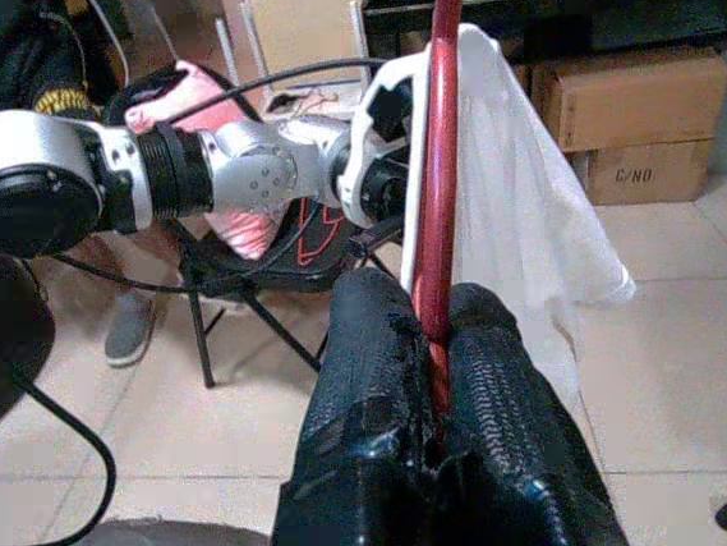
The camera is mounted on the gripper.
**Question:** From where the camera sits, does the point at column 1, row 78 lie nearer than the point at column 139, row 399? (yes/no)
**Answer:** yes

**Question:** Looking at this photo, would you say the point at column 197, row 368 is nearer to the camera than the point at column 498, row 141? (yes/no)
**Answer:** no

**Question:** Which is further into the scene, the point at column 174, row 503 or the point at column 107, row 389?
**Answer:** I'd go with the point at column 107, row 389.

**Question:** Can you estimate how far the point at column 50, row 241 is from the point at column 107, row 389? Roughly is fine.
**Answer:** That's roughly 111 cm.

**Question:** Quick one: depth of the point at column 50, row 241? Roughly is fine.
**Answer:** Somewhere near 31 cm.

**Question:** If I drew a straight line from the point at column 498, row 141 to the point at column 174, row 503, how long would it be? Roughly is fine.
**Answer:** It's about 104 cm.

